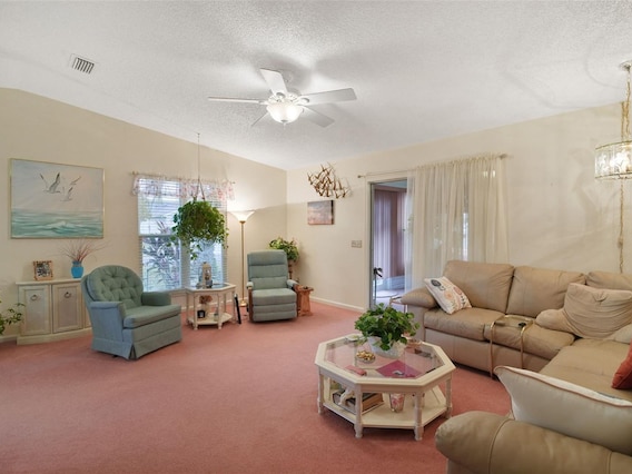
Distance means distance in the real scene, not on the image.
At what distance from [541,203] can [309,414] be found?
311cm

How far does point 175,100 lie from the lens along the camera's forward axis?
12.3 feet

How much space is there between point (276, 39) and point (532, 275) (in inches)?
124

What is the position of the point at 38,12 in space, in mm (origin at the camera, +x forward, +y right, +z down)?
(2503, -2132, -1723)

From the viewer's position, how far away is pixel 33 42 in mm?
2855

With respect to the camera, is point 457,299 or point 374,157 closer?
point 457,299

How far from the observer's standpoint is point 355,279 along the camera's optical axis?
5.17 meters

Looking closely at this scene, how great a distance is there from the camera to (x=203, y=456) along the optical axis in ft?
6.32

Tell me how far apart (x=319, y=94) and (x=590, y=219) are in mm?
2847

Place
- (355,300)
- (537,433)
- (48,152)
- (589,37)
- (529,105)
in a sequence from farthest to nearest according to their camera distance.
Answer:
(355,300) → (48,152) → (529,105) → (589,37) → (537,433)

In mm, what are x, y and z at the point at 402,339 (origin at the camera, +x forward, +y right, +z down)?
(2316, 619, 737)

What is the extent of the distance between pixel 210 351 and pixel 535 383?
3193 millimetres

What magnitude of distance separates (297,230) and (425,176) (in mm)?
2687

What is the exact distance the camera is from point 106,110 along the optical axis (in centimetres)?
421

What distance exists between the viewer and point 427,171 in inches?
166

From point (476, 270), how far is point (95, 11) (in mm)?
4125

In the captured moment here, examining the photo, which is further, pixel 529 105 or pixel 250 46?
pixel 529 105

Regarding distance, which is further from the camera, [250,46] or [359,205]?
[359,205]

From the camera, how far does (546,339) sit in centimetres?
254

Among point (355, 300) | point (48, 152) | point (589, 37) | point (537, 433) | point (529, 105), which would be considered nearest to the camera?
point (537, 433)

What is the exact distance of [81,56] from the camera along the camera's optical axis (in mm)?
3008

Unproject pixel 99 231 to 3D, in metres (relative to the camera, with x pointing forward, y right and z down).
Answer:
(4.35, -2.89, -0.07)

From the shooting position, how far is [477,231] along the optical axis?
3768mm
